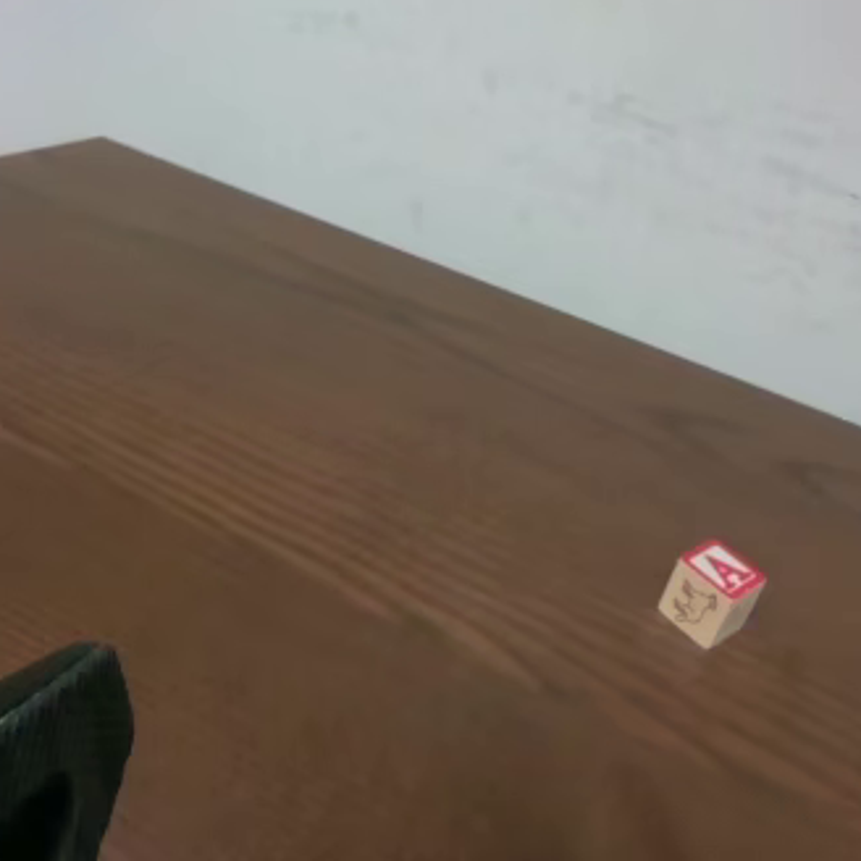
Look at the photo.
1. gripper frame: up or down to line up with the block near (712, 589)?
down
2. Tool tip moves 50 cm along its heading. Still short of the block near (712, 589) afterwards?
no
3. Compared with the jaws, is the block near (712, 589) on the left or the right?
right
